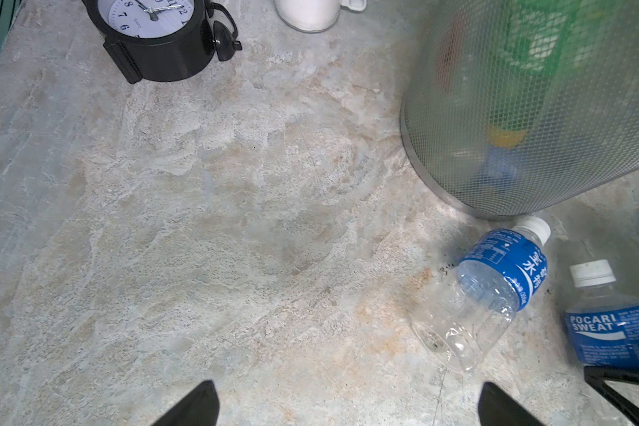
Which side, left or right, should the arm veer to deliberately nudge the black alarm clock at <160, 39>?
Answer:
left
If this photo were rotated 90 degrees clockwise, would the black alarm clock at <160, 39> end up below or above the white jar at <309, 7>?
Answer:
above
